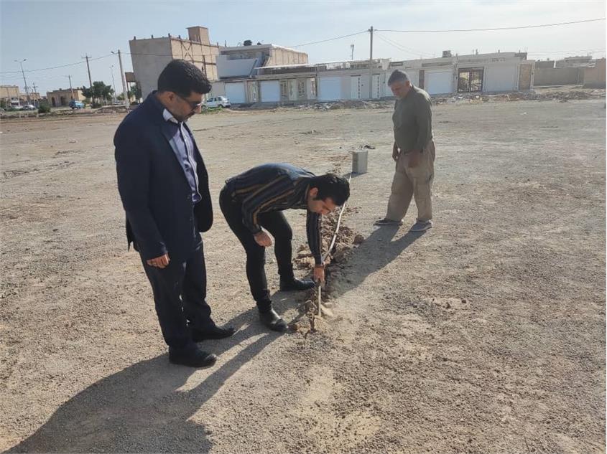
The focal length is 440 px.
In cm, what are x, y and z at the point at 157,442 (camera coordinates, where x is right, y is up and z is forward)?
(-83, -122, 252)

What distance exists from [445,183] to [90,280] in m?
6.27

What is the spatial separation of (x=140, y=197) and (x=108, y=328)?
1.71m

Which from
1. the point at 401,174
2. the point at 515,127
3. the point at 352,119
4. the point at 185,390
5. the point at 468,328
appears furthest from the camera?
the point at 352,119

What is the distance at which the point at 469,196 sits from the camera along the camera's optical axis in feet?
24.3

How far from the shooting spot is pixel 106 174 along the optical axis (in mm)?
11000

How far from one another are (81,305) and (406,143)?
4.06 meters

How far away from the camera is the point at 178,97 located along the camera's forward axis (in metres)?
2.63

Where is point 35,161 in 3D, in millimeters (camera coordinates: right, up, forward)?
(-8448, 2084, 14023)

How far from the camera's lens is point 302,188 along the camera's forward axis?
3.10m

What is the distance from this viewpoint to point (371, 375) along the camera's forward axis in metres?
3.05

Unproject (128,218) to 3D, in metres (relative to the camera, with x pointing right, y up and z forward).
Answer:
(-1.06, 0.05, 2.71)

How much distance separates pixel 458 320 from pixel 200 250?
2.18m

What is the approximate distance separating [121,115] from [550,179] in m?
41.2

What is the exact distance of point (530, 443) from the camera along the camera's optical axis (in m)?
2.45

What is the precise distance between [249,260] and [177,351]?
2.92ft

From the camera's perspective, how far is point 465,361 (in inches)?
124

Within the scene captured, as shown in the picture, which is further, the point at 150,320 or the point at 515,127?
the point at 515,127

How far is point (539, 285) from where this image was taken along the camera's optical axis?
4254 mm

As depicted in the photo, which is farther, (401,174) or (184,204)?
(401,174)

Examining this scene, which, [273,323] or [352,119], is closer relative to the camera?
[273,323]

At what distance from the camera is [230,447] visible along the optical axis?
2475mm

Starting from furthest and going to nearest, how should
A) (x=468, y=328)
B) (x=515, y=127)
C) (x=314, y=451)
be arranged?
(x=515, y=127)
(x=468, y=328)
(x=314, y=451)
